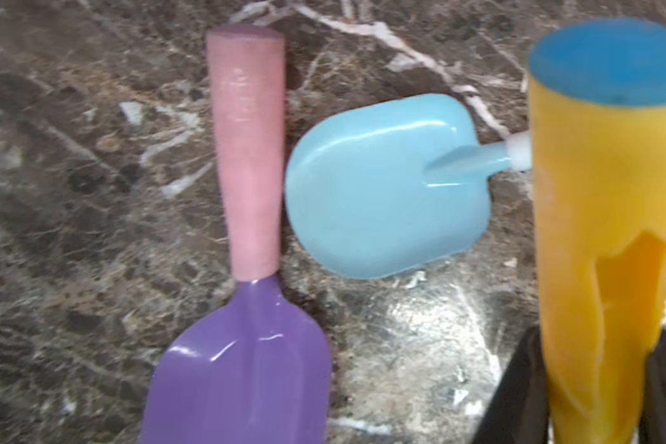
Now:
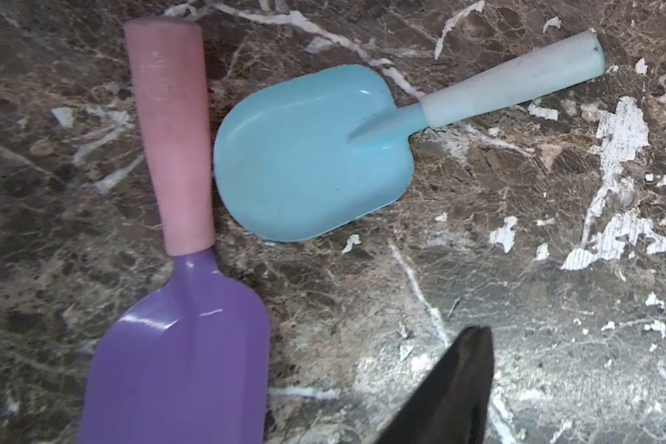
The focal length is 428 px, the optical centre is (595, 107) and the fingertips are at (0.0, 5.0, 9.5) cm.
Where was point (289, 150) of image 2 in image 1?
[364, 180]
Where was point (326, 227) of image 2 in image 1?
[394, 267]
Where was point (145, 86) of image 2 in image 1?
[225, 105]
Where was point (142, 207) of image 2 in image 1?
[207, 217]
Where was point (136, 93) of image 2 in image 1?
[213, 105]
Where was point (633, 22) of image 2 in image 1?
out of view
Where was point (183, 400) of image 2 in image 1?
[241, 426]
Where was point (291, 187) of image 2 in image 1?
[362, 217]
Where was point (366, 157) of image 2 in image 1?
[442, 193]
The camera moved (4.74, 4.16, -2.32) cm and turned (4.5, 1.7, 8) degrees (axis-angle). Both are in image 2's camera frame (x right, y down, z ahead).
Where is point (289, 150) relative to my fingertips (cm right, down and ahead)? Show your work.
Match in image 1: (364, 180)
Lens distortion: small
With the camera's turn undone = (364, 180) rotated by (-4.5, -1.7, -8) degrees = (358, 250)
Disparity in y = 250 − 150 = 100 px
Pixels from centre = 250 − 107 = 143 px
Depth = (focal length × move down − pixels from centre × move ahead) ÷ disparity = (428 × 4.16 − 143 × (-2.32)) ÷ 100 = (1780.48 − (-331.76)) ÷ 100 = 2112.24 ÷ 100 = 21.1 cm
Right of the camera = (x − centre x) × depth ÷ focal length = (289 − 595) × 21.1 ÷ 428 = -15.1 cm
Down from the camera = (y − centre y) × depth ÷ focal length = (150 − 107) × 21.1 ÷ 428 = 2.1 cm
Offset = (right, down, depth) − fingertips = (-15.1, 2.1, 21.1) − (0.0, 5.0, 9.5) = (-15.1, -2.9, 11.6) cm
If I closed now, would that point be between the fingertips? no
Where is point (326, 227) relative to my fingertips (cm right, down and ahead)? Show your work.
Match in image 1: (394, 267)
Lens distortion: small
With the camera's turn undone = (394, 267) rotated by (-4.5, -1.7, -8) degrees = (399, 338)
Disparity in y = 338 − 227 = 111 px
Pixels from centre = 338 − 107 = 231 px
Depth = (focal length × move down − pixels from centre × move ahead) ÷ disparity = (428 × 4.16 − 231 × (-2.32)) ÷ 111 = (1780.48 − (-535.92)) ÷ 111 = 2316.4 ÷ 111 = 20.9 cm
Right of the camera ≈ -13.2 cm
Down from the camera ≈ 5.5 cm
Offset = (right, down, depth) − fingertips = (-13.2, 5.5, 20.9) − (0.0, 5.0, 9.5) = (-13.2, 0.5, 11.4) cm
If I closed now, would that point be between the fingertips? no
